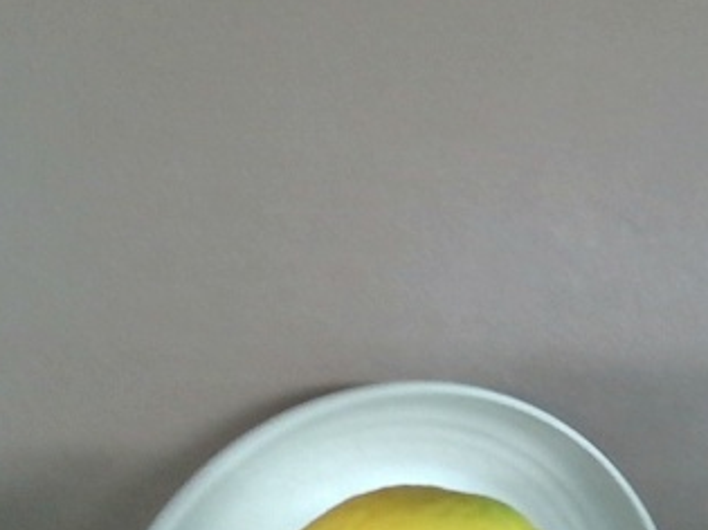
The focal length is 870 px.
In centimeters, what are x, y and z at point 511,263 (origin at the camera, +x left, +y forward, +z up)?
(-6.0, 32.6, 0.0)

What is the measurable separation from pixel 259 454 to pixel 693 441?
17.4 centimetres

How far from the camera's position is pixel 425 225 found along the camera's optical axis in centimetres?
32.1

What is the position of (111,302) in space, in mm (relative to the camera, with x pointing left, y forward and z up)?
(78, 297, -12)

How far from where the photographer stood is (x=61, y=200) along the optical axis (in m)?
0.30

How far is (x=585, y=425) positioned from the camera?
1.066ft

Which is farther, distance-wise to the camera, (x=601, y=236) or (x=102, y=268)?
(x=601, y=236)

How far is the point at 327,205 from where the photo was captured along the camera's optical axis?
1.032 ft

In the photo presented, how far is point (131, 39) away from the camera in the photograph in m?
0.31

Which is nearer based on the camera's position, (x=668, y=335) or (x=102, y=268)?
(x=102, y=268)

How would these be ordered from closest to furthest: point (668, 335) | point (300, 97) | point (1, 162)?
1. point (1, 162)
2. point (300, 97)
3. point (668, 335)

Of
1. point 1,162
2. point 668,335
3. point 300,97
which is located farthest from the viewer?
point 668,335

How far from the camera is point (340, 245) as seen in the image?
314mm

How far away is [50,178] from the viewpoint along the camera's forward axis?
0.975 ft

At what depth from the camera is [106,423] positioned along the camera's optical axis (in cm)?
29.3

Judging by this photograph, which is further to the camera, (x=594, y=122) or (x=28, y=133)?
(x=594, y=122)

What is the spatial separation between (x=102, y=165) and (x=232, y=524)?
0.12 metres

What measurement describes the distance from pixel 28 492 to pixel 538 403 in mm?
176

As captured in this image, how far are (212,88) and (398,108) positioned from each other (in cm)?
6.6

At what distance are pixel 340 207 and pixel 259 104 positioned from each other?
45 millimetres

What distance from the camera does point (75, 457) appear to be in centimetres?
29.0

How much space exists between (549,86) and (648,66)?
1.82 inches

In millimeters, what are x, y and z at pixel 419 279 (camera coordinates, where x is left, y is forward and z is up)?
(-24, 318, -5)
